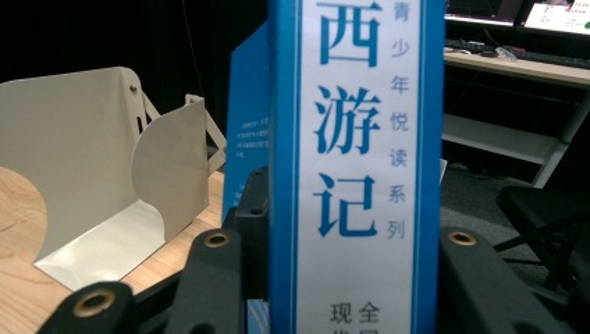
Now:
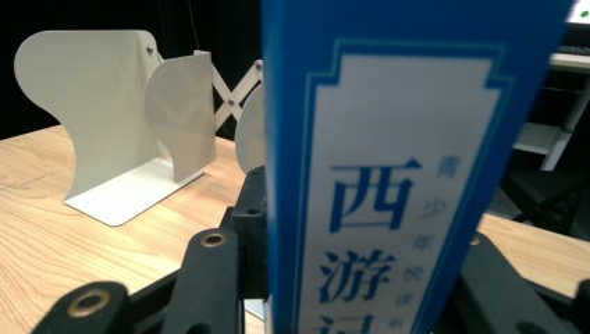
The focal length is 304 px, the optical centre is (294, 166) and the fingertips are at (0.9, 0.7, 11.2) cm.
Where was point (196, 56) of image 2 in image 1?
[191, 104]
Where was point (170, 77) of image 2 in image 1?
[164, 128]
